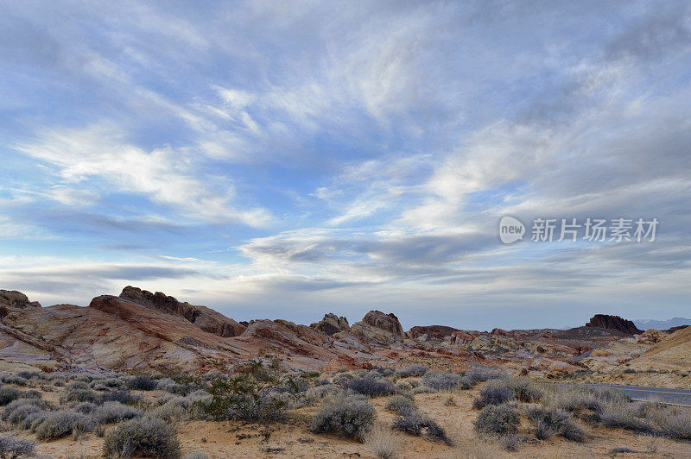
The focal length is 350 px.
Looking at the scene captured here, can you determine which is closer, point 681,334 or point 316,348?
point 681,334

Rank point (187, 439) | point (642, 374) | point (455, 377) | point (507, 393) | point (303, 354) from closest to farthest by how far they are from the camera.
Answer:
1. point (187, 439)
2. point (507, 393)
3. point (455, 377)
4. point (642, 374)
5. point (303, 354)

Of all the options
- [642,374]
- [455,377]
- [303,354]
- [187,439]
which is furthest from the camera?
[303,354]

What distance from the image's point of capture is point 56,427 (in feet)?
31.4

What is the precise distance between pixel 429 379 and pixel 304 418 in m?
9.50

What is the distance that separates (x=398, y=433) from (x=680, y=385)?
2189 centimetres

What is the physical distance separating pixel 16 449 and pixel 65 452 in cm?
107

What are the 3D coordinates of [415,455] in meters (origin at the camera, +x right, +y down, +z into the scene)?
(1.71, 5.52, 8.59)

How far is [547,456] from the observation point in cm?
841

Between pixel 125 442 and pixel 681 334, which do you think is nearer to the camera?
pixel 125 442

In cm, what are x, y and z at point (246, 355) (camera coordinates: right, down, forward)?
(-1190, 1523, 4247)

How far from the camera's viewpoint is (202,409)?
11.3 meters

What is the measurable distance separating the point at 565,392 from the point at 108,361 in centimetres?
3812

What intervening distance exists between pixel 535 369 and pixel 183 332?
135 ft

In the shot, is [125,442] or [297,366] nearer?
[125,442]

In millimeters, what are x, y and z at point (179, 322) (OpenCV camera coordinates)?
(-23371, 13051, 49594)

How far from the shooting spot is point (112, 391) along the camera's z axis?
56.5 feet

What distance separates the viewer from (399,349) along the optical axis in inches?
2938

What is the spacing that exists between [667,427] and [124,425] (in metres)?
14.0

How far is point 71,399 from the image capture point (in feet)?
48.2

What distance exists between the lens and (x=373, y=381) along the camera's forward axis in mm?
16656

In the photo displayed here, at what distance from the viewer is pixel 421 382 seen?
1958cm

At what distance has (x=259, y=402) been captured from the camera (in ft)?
34.8
